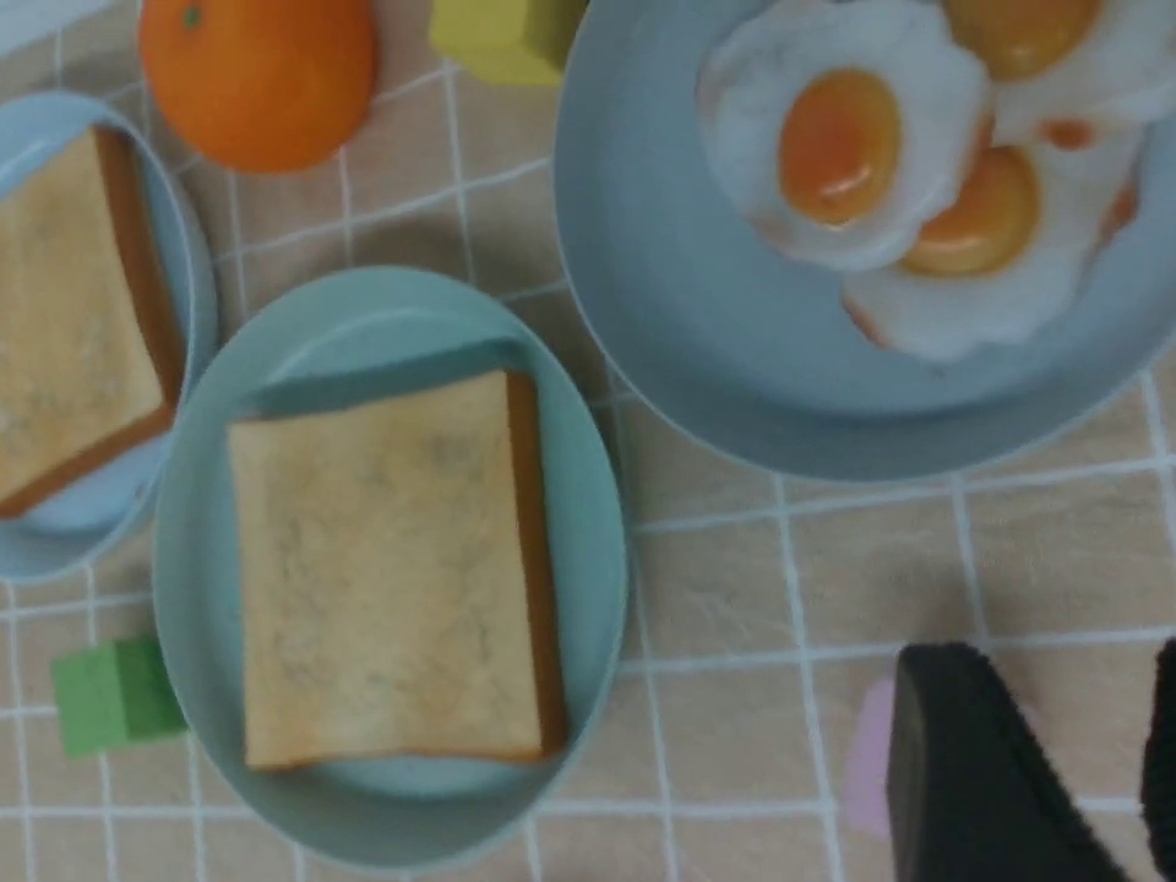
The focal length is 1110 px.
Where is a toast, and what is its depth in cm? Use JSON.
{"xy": [53, 298], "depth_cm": 43.6}
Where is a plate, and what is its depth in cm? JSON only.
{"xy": [396, 816], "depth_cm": 36.4}
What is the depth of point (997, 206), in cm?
28.1
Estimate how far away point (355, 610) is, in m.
0.359
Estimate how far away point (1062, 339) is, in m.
0.279
